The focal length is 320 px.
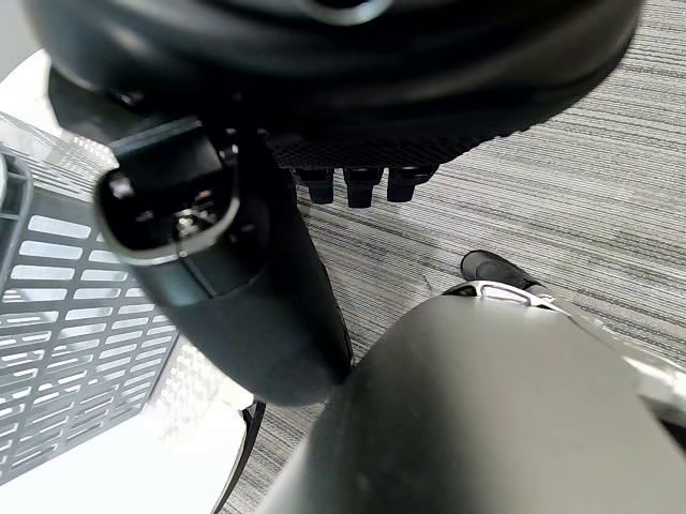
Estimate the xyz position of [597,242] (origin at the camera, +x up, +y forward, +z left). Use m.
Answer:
(0.045, 0.565, -0.446)

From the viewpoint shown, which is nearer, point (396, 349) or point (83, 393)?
point (396, 349)

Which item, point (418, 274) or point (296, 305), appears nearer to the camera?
point (296, 305)

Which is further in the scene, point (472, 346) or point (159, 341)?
point (159, 341)

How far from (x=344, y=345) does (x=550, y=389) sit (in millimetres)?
47

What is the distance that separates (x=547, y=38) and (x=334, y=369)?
0.249 feet

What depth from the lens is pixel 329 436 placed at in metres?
0.068

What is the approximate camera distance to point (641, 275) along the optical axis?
21.22 inches

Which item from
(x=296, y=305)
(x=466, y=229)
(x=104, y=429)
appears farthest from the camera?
(x=466, y=229)

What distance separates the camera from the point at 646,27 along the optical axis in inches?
22.00

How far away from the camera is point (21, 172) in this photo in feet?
0.587

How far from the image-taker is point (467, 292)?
0.139 m

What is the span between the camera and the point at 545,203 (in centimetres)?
59.9

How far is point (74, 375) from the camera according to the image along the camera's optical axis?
270mm

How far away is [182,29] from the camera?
4.2cm

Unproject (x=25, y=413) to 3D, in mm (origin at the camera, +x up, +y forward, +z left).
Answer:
(-110, 243, 238)

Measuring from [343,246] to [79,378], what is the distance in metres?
0.549

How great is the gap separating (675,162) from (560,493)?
745 millimetres

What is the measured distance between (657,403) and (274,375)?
0.307 ft

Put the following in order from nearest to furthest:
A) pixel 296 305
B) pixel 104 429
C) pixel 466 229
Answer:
pixel 296 305
pixel 104 429
pixel 466 229

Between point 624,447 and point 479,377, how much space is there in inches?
0.99

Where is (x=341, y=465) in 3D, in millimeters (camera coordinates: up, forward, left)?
(-35, 58, 0)

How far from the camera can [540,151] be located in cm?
60.7
